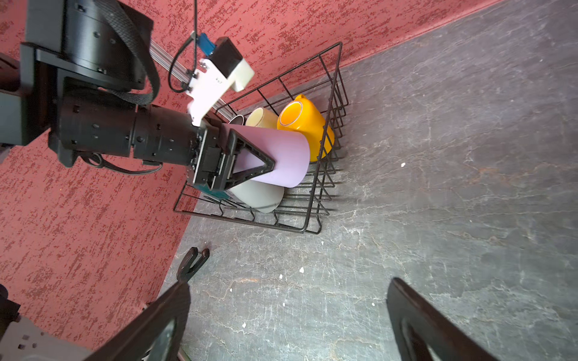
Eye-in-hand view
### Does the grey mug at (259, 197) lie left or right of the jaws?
left

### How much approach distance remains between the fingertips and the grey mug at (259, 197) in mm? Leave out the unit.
281

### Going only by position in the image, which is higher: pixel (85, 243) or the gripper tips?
pixel (85, 243)

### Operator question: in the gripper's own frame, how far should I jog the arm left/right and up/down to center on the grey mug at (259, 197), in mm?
left 54 / down 125

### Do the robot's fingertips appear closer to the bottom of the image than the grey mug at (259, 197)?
yes

